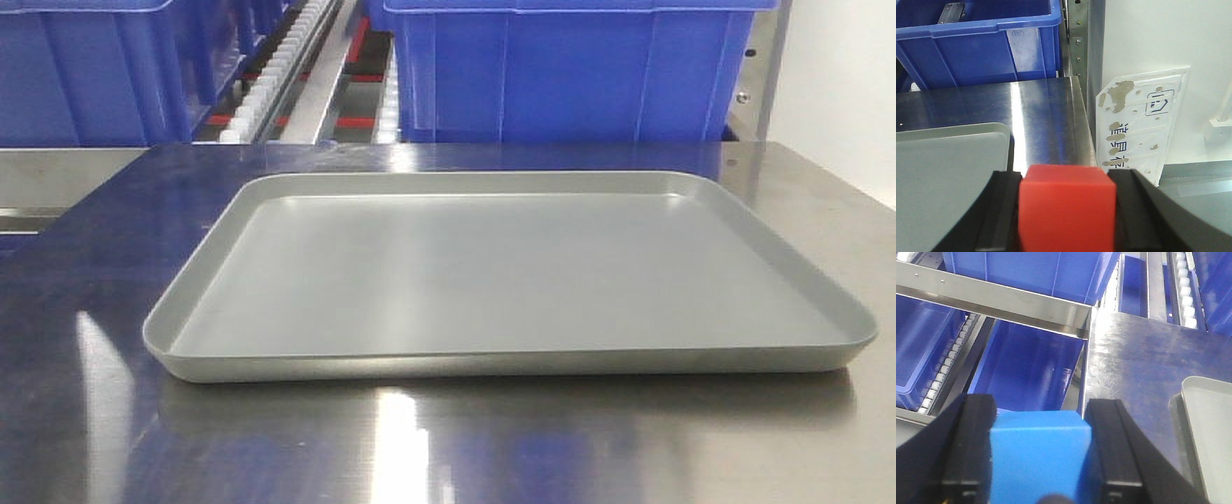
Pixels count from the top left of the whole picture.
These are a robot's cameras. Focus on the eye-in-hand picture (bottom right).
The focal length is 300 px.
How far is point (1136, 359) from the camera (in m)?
0.481
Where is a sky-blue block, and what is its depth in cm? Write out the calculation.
Position in the image: (1039, 461)
Endpoints: (1040, 411), (1040, 497)
Size in the image = 497 - 411 = 86 px
Physical size ~ 2.8 cm
Depth = focal length * physical size / size in the image = 300 * 2.8 / 86 = 9.8 cm
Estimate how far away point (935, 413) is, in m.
1.050
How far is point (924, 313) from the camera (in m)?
1.278
